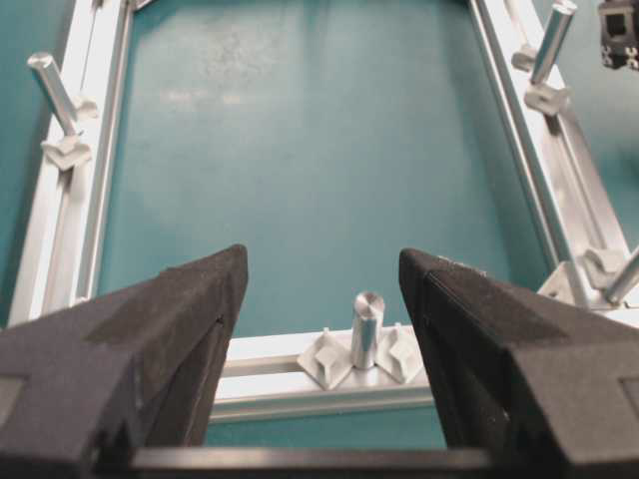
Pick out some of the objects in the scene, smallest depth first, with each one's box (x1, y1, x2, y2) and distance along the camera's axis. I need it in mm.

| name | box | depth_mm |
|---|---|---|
| silver metal rod | [351, 292, 384, 369] | 237 |
| silver metal rod | [605, 247, 639, 304] | 275 |
| silver metal bracket | [298, 328, 353, 390] | 276 |
| silver metal bracket | [375, 322, 423, 383] | 276 |
| silver metal bracket | [584, 247, 626, 290] | 297 |
| silver metal rod | [27, 52, 77, 136] | 315 |
| aluminum frame | [9, 0, 629, 421] | 322 |
| silver metal rod | [530, 0, 577, 85] | 331 |

